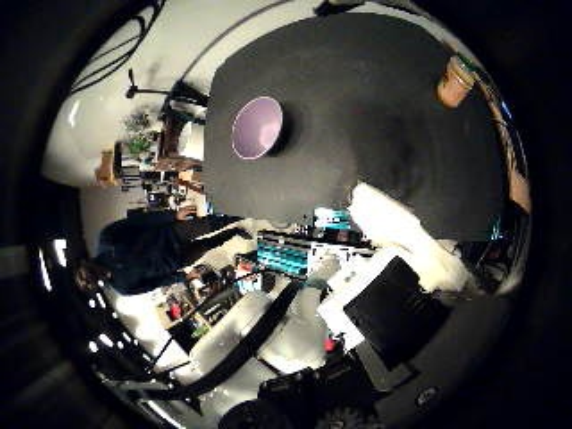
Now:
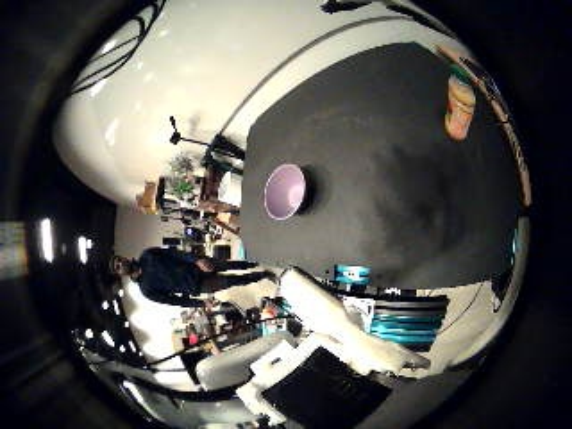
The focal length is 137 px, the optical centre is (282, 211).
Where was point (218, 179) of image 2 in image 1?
[178, 131]
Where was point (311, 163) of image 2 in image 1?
[288, 101]
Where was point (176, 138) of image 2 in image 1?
[132, 92]
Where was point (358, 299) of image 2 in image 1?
[336, 246]
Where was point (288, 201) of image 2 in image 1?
[260, 139]
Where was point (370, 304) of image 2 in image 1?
[349, 251]
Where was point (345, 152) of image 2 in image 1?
[327, 93]
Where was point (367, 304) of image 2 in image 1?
[345, 251]
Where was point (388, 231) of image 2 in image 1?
[369, 175]
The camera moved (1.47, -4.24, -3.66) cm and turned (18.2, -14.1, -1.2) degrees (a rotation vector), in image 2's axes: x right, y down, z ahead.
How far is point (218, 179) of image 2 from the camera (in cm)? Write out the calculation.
In image 1: (178, 131)
Lens distortion: too large to triangulate
Depth ≈ 138.1 cm
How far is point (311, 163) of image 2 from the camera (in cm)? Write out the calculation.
In image 1: (288, 101)
Lens distortion: too large to triangulate
Depth ≈ 44.5 cm
